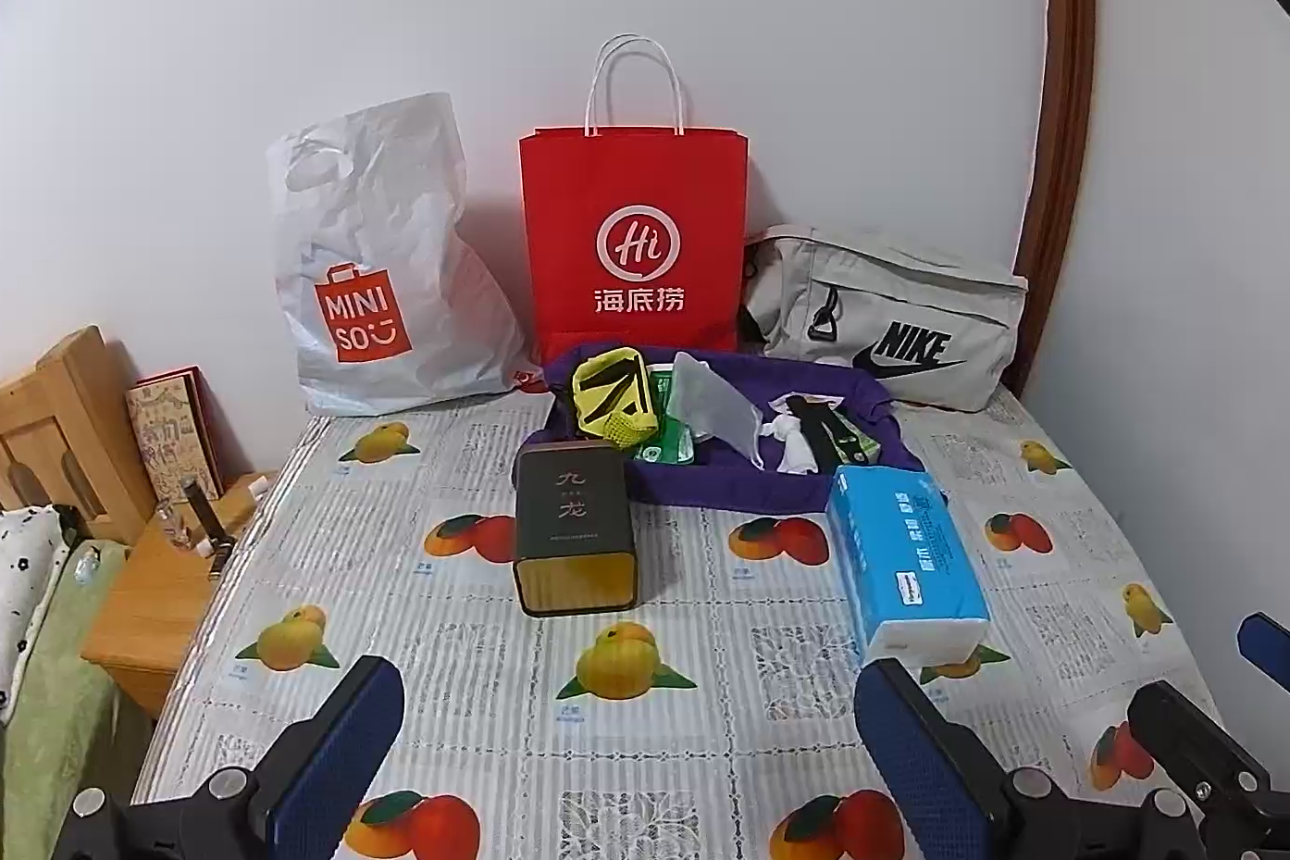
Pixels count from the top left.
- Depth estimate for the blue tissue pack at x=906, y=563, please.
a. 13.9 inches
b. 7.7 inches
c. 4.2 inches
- a.
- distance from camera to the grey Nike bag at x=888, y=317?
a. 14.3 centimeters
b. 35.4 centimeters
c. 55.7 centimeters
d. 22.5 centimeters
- c.
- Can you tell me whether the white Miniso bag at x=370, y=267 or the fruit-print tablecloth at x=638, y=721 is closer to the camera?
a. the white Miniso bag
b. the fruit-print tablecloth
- b.
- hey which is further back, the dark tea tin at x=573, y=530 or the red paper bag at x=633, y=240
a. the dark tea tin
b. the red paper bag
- b.
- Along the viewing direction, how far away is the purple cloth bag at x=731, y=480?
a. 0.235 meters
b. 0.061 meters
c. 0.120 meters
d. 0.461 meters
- d.
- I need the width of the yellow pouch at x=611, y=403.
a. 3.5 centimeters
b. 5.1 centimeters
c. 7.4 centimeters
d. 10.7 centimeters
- c.
